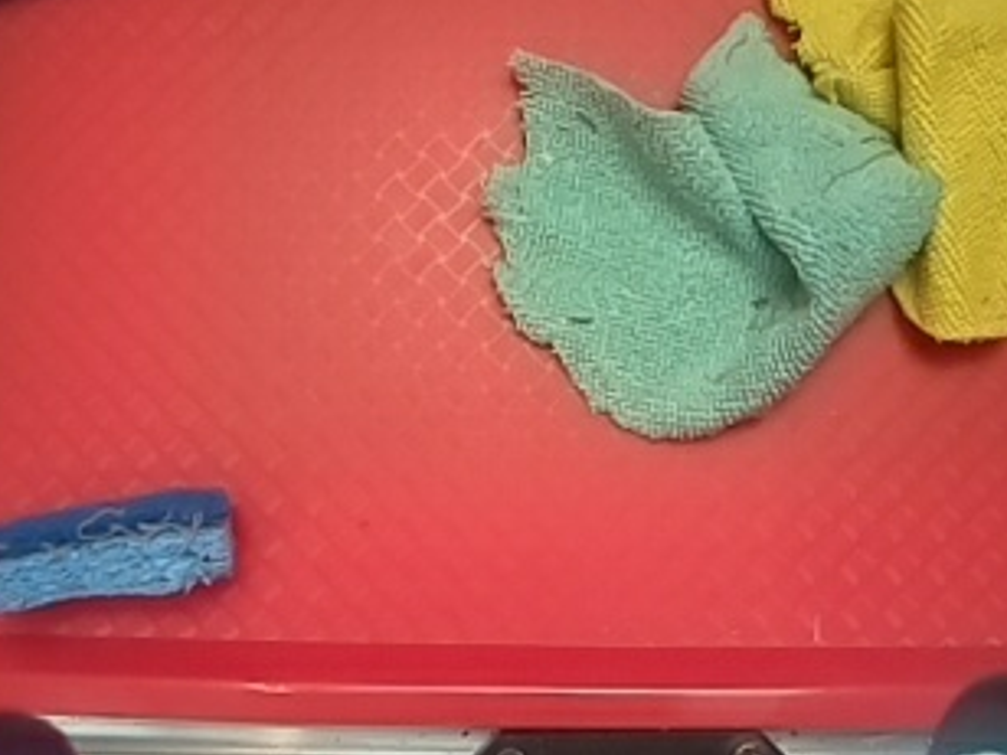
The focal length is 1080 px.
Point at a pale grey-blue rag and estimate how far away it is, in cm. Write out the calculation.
Pixel: (704, 246)
Edge pixels: (521, 57), (824, 350)
Size in the image = √((824 − 521)² + (350 − 57)²) = 421 px
Physical size ≈ 11.0 cm
Distance = focal length × physical size / size in the image = 1080 × 11.0 / 421 = 28.2 cm
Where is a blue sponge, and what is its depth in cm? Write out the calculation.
Pixel: (99, 553)
Edge pixels: (93, 507), (108, 601)
Size in the image = √((108 − 93)² + (601 − 507)²) = 95 px
Physical size ≈ 2.3 cm
Distance = focal length × physical size / size in the image = 1080 × 2.3 / 95 = 26.1 cm
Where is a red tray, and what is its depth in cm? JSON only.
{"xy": [299, 341], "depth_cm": 28.9}
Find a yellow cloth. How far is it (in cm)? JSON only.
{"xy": [972, 53], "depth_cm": 25.7}
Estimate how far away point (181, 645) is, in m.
0.281
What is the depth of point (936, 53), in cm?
25.6
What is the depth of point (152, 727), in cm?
28.3
